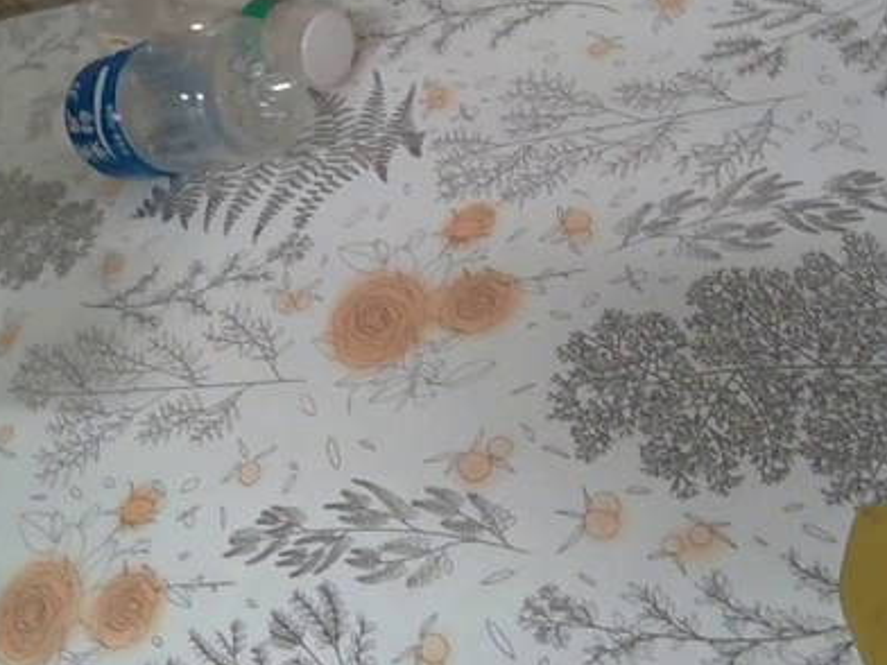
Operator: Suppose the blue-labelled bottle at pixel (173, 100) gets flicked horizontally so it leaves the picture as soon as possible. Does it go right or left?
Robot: left
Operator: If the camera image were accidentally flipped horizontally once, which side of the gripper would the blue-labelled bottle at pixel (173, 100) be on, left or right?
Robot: right
